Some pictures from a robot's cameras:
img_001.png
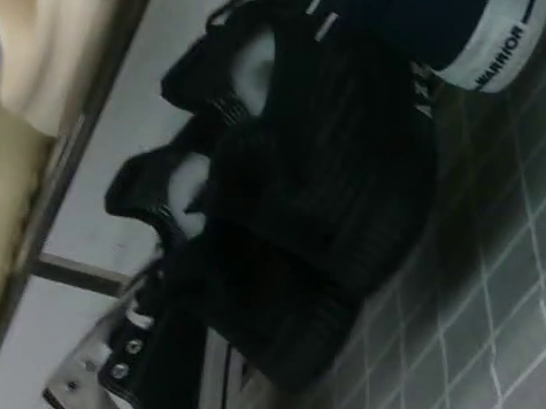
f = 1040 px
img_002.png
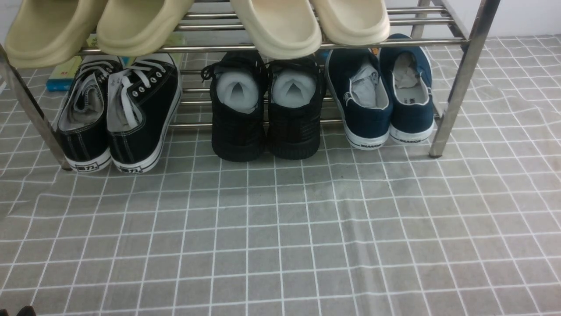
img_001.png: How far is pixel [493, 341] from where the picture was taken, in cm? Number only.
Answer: 52.9
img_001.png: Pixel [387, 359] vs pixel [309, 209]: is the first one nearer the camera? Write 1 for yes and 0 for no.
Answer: 0
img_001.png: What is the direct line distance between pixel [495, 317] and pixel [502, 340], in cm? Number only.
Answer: 1.6
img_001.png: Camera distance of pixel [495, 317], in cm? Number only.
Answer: 53.4
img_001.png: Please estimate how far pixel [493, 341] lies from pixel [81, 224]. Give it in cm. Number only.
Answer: 60.0
